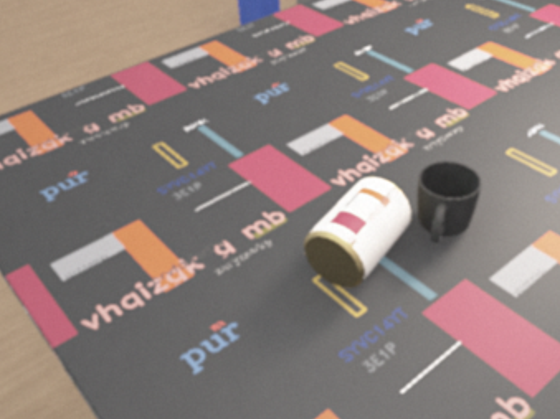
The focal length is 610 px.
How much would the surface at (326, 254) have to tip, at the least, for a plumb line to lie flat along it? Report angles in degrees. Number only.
0

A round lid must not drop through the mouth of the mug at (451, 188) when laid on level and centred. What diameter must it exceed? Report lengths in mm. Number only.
66

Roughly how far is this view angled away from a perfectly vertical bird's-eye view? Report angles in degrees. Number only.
49

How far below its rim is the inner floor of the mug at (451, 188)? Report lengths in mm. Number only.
55

